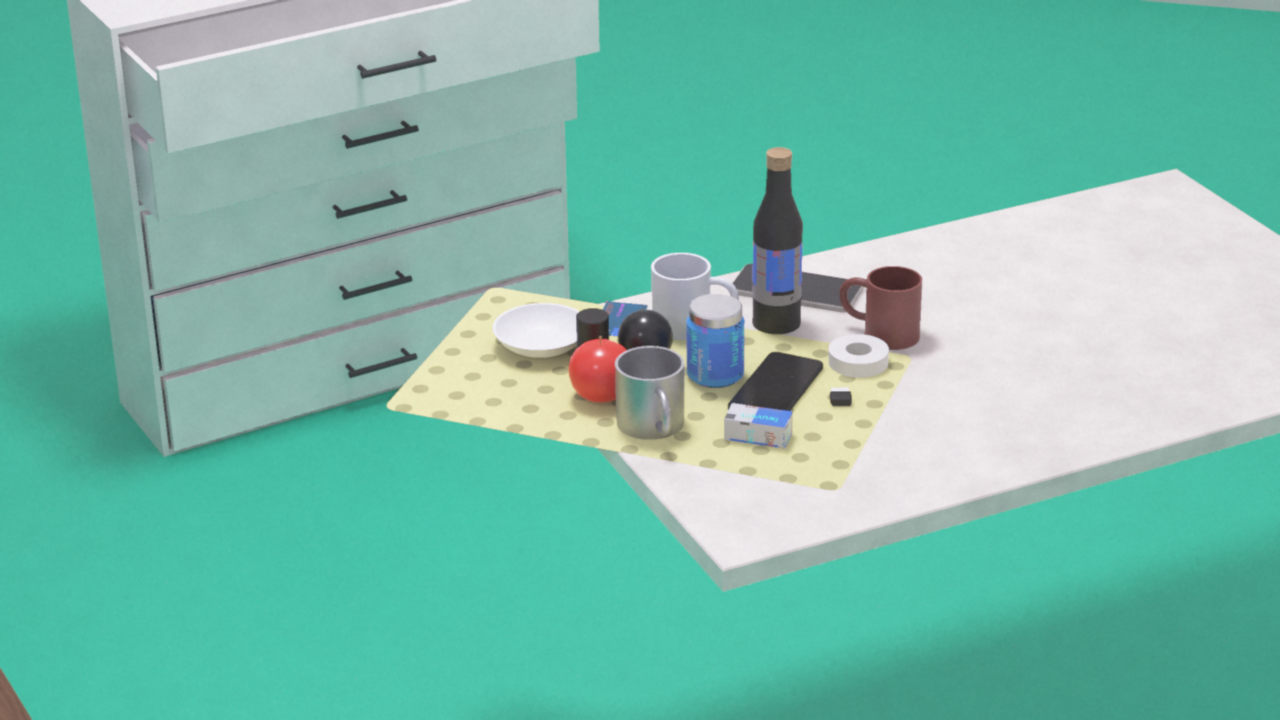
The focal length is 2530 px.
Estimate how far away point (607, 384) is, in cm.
292.6
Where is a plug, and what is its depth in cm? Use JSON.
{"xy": [840, 397], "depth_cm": 294.8}
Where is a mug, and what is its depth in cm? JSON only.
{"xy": [889, 305], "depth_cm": 303.6}
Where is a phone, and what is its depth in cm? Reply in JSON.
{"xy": [778, 381], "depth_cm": 298.6}
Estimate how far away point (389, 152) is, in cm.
390.1
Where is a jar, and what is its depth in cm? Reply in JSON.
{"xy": [715, 341], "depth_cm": 295.3}
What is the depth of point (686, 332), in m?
3.088
